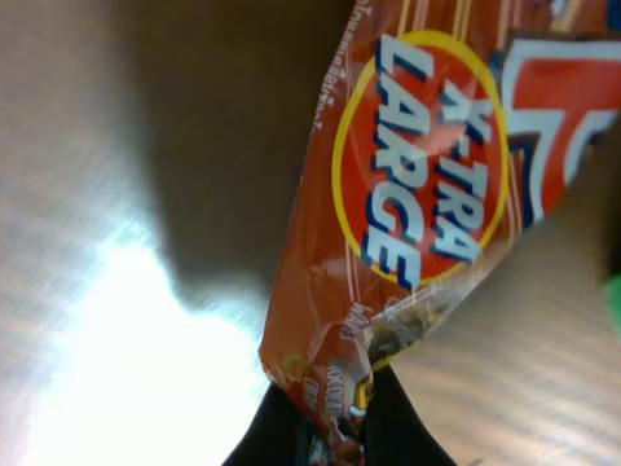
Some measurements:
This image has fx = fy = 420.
Question: i need the depth for the point at (333,427)
Give it in cm.
Answer: 7.0 cm

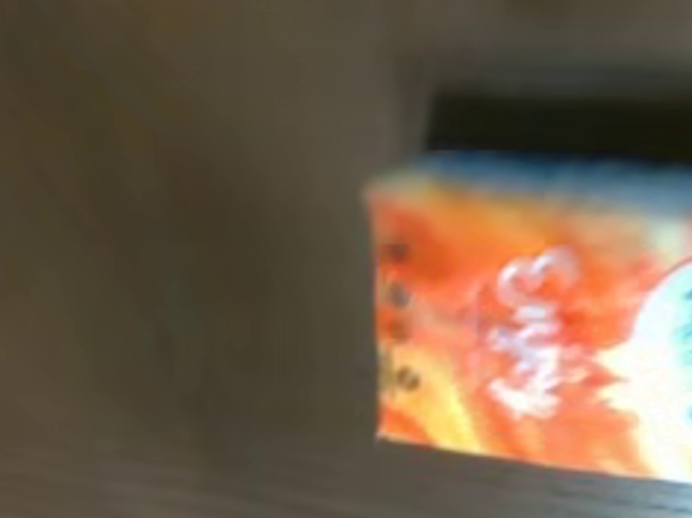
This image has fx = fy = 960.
Question: i need the depth for the point at (25,157)
Give it in cm.
Answer: 23.9 cm

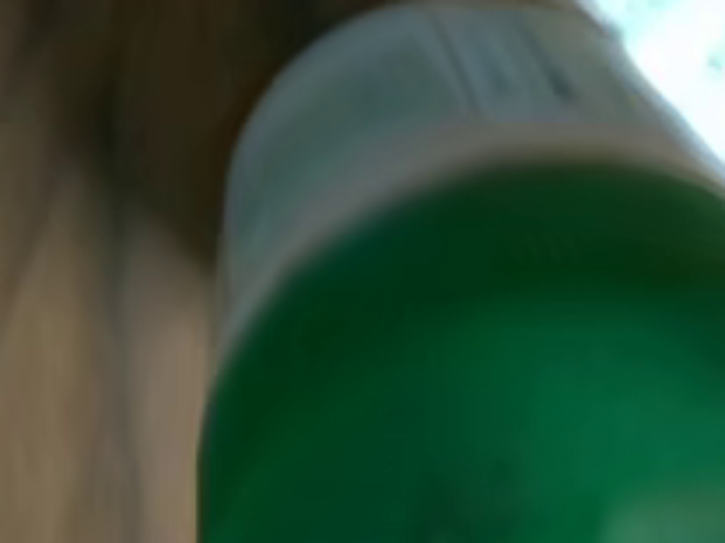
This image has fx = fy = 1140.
Question: i need the depth for the point at (544,366)
Give it in cm.
Answer: 8.4 cm

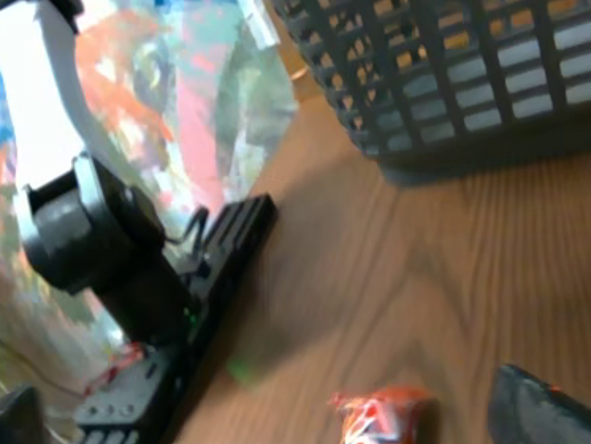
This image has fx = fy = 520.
Question: i need the depth for the point at (76,157)
Give it in cm.
Answer: 36.0 cm

